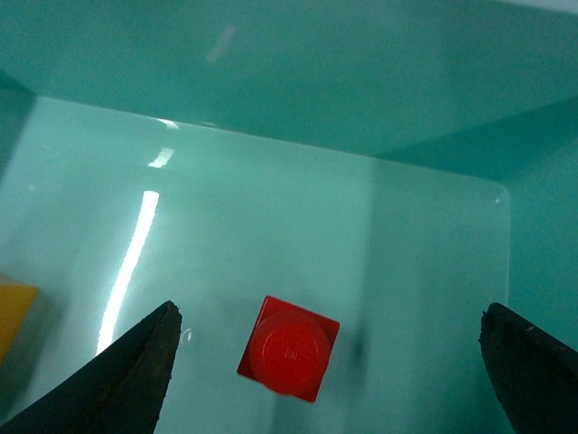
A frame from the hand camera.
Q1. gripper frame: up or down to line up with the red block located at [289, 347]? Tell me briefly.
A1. Move the gripper down.

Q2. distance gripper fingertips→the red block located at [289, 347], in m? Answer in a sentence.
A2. The straight-line distance between the gripper tips and the red block located at [289, 347] is 0.027 m.

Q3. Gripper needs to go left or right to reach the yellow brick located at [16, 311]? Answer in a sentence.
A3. Horizontally, the yellow brick located at [16, 311] is offset from the gripper to the left.

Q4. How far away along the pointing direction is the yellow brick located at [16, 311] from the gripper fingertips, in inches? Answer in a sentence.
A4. The fingertips would draw level with the yellow brick located at [16, 311] after a forward move of 1.8 in.

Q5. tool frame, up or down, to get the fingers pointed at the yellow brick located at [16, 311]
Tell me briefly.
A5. Shift down.

